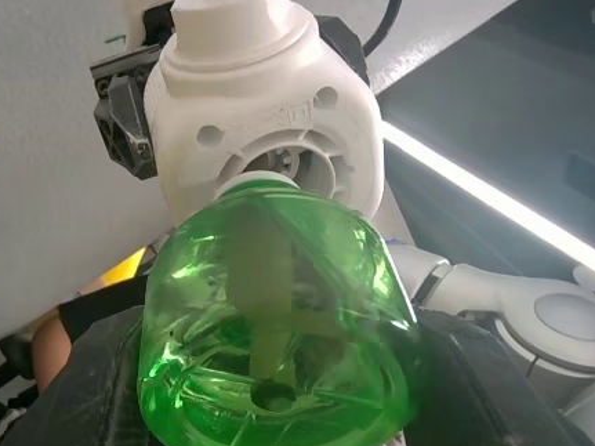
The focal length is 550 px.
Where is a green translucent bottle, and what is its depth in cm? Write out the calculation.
Location: (282, 352)
Endpoints: (144, 321), (418, 334)
Apparent size = sqrt((418 - 144)^2 + (334 - 321)^2) = 274 px
True size: about 4.0 cm
Distance = focal length * true size / apparent size = 550 * 4.0 / 274 = 8.0 cm
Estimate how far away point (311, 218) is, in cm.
8.9
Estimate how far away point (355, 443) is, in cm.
8.1
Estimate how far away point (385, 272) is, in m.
0.084
